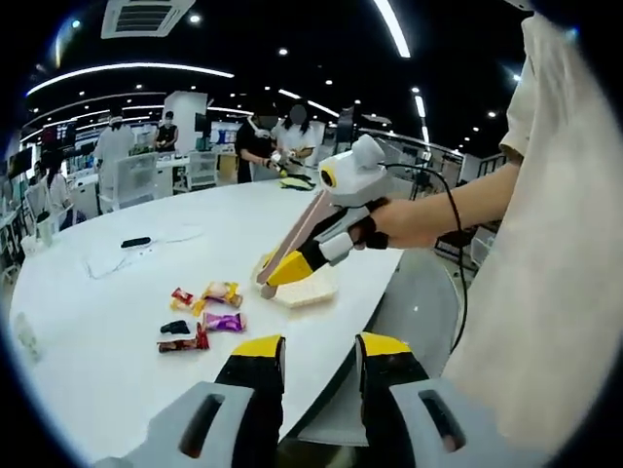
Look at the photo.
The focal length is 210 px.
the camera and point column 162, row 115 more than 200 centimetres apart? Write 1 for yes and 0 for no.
1
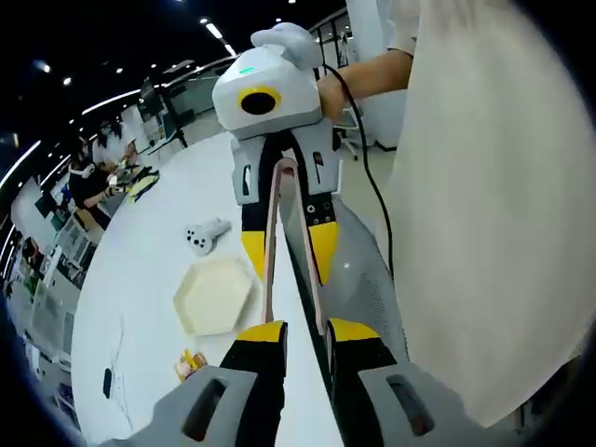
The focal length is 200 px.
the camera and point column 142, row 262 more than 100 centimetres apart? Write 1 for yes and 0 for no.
0
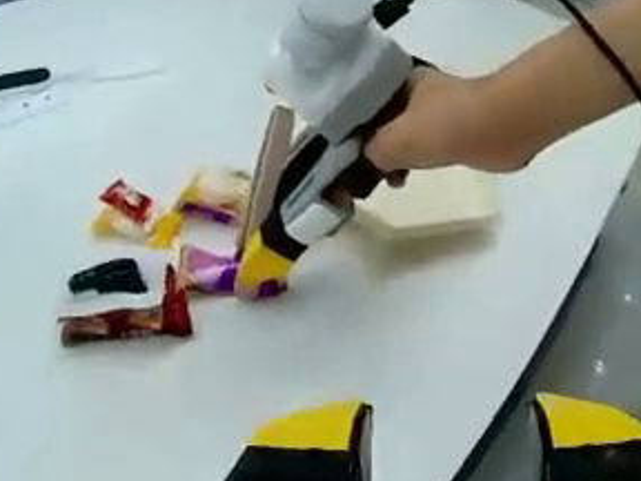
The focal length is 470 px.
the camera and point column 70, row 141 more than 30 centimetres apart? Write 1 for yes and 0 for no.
1
